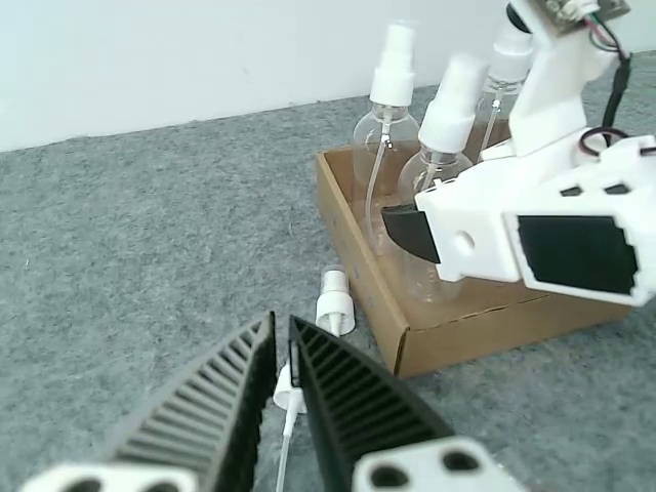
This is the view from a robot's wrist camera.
* **farther from camera (the spot at pixel (250,209) vs the spot at pixel (639,333)):** the spot at pixel (250,209)
* **the spot at pixel (559,360) depth value:** 11.5 in
* **distance the spot at pixel (540,147) to the spot at pixel (250,209):** 10.7 in
* **range to the spot at pixel (34,203):** 16.9 in
* **the spot at pixel (215,156) distance from lens:** 18.2 in
* **the spot at pixel (584,365) depth (from camera):** 11.4 in
* **the spot at pixel (540,147) z distance from camera:** 7.5 in
